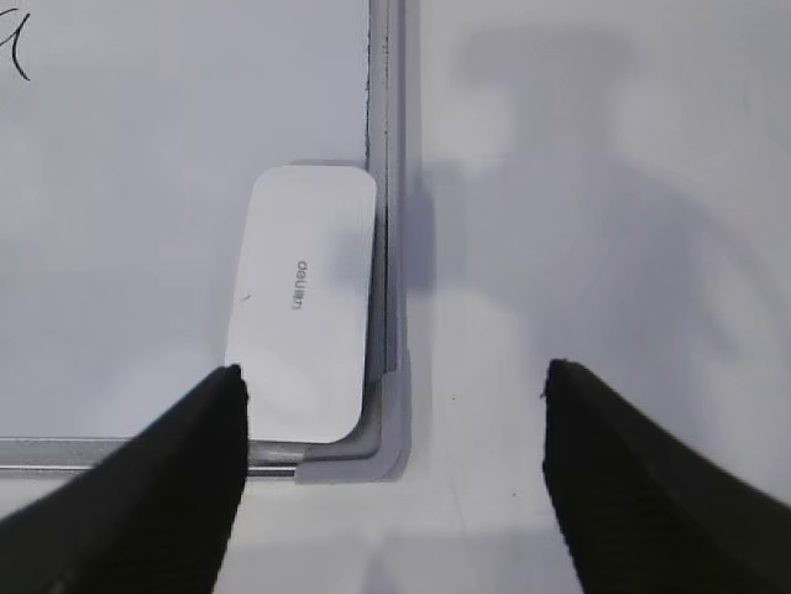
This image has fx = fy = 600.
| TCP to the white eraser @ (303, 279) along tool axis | 15 cm |
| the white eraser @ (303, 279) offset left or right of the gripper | 4 cm left |
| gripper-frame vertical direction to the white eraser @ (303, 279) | down |
